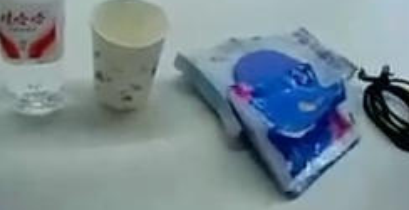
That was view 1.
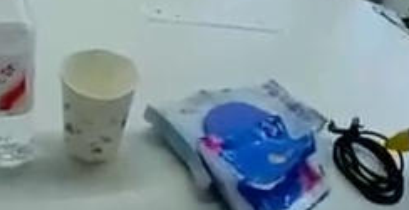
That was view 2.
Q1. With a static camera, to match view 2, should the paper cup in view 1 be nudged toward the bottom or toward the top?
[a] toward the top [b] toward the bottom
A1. [b]

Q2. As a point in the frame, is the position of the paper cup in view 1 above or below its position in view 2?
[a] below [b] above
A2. [b]

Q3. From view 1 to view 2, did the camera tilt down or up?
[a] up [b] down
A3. [a]

